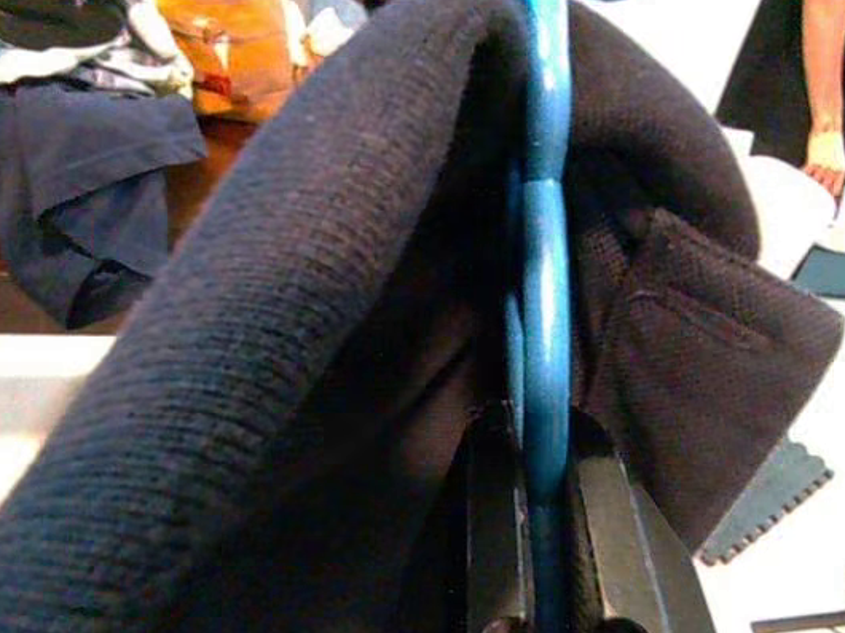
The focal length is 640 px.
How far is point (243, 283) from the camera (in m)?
0.06
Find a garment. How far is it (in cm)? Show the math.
Location: (67, 160)
Edge pixels: (86, 91), (86, 324)
Span in the image = 324 - 91 = 233 px
Actual span ≈ 20.5 cm
Depth = focal length * actual span / span in the image = 640 * 20.5 / 233 = 56.3 cm
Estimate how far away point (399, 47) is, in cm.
7.1
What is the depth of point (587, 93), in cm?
10.1
